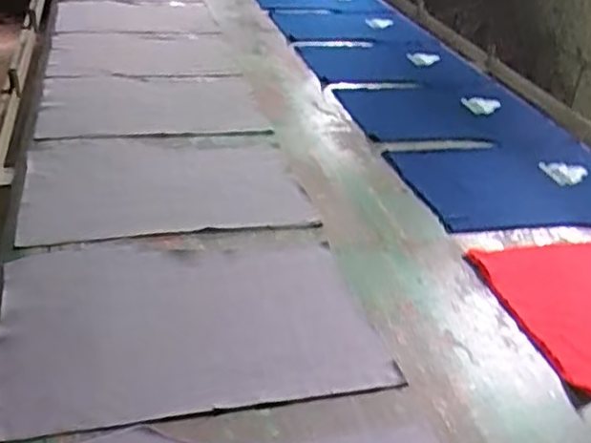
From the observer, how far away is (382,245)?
1049 mm

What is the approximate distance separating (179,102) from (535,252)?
0.851 meters

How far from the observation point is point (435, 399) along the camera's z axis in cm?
78.1

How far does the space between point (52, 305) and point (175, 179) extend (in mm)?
394

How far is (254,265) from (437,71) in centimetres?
102.8

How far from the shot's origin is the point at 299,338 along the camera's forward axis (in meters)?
0.839

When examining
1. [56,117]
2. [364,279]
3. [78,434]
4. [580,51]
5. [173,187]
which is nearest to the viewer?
[78,434]

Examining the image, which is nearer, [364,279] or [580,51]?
[364,279]

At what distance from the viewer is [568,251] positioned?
107.9cm

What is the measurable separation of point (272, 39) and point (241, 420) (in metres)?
1.373

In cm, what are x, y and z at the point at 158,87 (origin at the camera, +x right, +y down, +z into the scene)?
(-32.2, -31.6, 153.8)

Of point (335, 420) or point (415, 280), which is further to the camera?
point (415, 280)

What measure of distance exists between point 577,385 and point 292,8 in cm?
170.7

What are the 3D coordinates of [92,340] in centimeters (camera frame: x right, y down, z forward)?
(-25.6, 15.0, 82.1)

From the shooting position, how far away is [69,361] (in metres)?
0.790

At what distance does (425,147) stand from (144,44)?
2.761 feet

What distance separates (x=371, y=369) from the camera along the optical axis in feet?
2.656

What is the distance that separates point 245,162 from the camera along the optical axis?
1.247 metres

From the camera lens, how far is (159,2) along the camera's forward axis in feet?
7.167

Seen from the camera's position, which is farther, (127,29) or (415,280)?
(127,29)

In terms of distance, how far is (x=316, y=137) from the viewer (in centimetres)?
137.1

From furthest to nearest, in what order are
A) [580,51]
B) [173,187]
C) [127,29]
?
[580,51], [127,29], [173,187]

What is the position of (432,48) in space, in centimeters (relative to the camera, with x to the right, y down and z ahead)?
(39.6, -50.3, 190.3)
